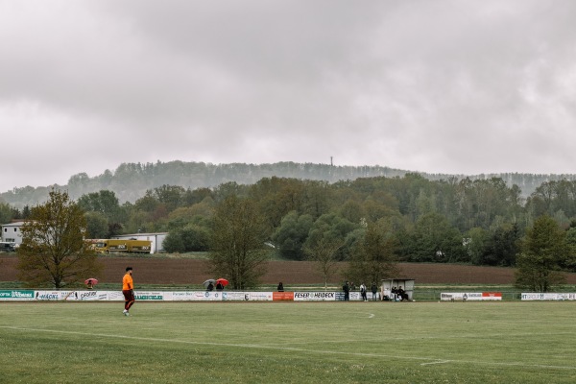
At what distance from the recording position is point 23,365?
17.8 metres

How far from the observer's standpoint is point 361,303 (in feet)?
229

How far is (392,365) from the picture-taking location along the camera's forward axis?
1872 cm

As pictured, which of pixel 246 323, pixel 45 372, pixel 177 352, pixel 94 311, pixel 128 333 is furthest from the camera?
pixel 94 311

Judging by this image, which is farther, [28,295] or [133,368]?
[28,295]

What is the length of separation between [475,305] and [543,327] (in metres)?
31.8

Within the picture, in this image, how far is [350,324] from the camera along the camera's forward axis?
34.1 meters

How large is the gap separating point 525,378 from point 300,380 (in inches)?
193

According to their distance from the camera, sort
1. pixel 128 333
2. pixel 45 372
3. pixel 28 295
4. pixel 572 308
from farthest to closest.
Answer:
pixel 28 295 > pixel 572 308 > pixel 128 333 > pixel 45 372

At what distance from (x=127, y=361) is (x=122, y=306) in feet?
116

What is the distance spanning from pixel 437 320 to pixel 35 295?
4337 cm

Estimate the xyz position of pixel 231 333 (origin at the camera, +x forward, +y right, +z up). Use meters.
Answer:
(27.41, -1.99, -5.01)

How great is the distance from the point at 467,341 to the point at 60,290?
174ft

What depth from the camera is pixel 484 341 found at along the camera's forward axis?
26078 millimetres

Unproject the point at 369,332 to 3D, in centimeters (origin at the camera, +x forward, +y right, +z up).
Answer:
(2930, 307, -532)

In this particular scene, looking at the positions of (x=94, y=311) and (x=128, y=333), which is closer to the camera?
(x=128, y=333)

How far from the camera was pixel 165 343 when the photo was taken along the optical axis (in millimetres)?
23141

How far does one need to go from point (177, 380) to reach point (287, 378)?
7.59 feet

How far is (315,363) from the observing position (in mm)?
18812

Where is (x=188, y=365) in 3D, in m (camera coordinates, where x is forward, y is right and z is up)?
(18.20, -2.33, -4.07)

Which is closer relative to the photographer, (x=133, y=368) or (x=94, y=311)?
(x=133, y=368)

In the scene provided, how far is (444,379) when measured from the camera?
16.5 meters

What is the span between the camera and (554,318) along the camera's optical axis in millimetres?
43125
